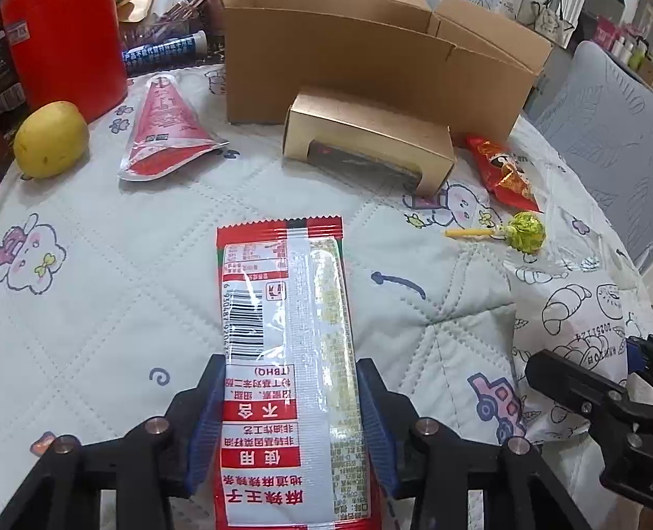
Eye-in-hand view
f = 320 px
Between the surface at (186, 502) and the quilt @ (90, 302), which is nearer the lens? surface at (186, 502)
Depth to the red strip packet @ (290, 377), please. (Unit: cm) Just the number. 10.7
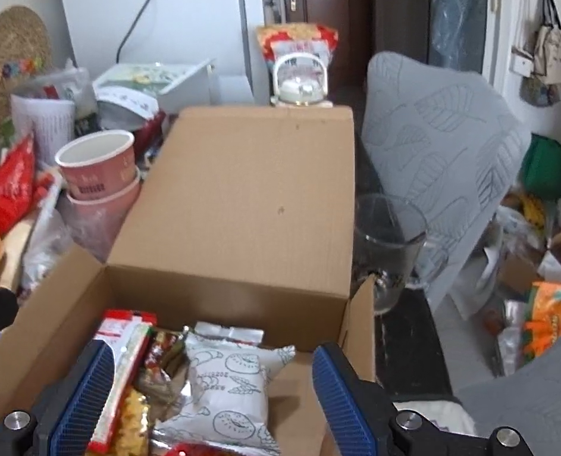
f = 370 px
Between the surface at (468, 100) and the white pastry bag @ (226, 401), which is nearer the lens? white pastry bag @ (226, 401)
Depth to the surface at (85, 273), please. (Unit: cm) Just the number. 30.1
